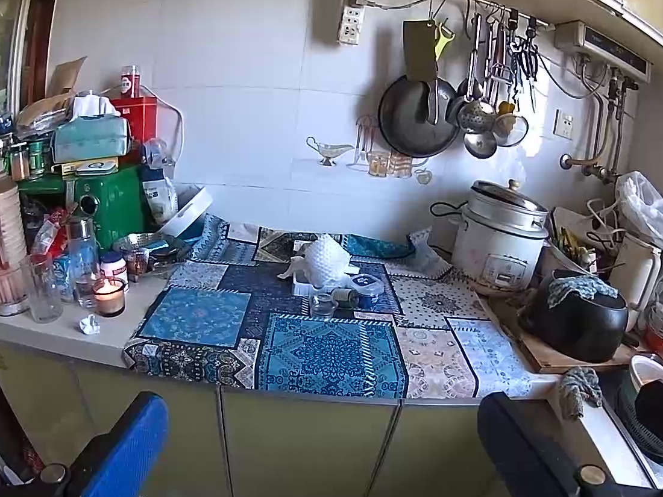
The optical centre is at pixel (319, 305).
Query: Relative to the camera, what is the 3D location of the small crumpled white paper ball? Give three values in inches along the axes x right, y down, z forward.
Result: (-16.6, 2.3, 22.5)
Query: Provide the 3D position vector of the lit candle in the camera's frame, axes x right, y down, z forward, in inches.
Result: (-15.8, 0.2, 24.4)
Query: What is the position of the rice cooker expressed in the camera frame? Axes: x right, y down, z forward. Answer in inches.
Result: (16.2, -4.3, 31.5)
